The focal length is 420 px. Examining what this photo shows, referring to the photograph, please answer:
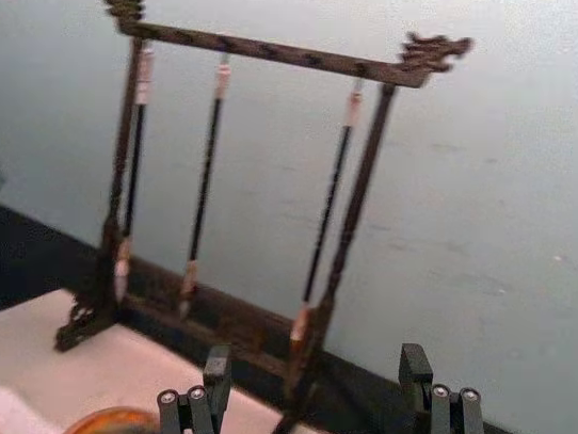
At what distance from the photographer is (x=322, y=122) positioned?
508 millimetres

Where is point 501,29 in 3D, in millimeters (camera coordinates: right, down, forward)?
(210, -186, 411)

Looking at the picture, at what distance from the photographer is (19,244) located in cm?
67.4

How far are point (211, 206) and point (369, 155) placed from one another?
0.320 metres

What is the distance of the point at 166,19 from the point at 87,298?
38.3cm

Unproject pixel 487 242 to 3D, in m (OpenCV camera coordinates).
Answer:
(0.216, 0.028, 0.449)

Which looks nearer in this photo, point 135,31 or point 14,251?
point 135,31

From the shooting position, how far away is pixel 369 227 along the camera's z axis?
0.504 m

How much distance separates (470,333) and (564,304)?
0.100 m

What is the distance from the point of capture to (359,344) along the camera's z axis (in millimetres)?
535

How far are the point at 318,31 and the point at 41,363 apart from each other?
0.471 m

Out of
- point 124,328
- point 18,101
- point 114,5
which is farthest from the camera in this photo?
point 18,101

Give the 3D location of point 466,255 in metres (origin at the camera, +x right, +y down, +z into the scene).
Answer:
(0.197, 0.043, 0.460)

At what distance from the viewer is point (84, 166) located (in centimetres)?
70.4

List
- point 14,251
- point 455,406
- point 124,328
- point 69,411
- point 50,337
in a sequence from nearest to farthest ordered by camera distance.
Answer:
point 455,406 < point 69,411 < point 50,337 < point 124,328 < point 14,251

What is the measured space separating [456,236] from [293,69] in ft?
0.899

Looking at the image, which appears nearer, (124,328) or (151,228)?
(124,328)

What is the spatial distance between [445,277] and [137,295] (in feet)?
1.149

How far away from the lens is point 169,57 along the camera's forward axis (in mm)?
591

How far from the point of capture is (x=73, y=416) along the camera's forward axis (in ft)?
1.228

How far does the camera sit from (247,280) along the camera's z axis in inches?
23.42

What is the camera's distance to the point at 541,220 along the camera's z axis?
42.2 centimetres

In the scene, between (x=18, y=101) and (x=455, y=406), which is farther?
(x=18, y=101)
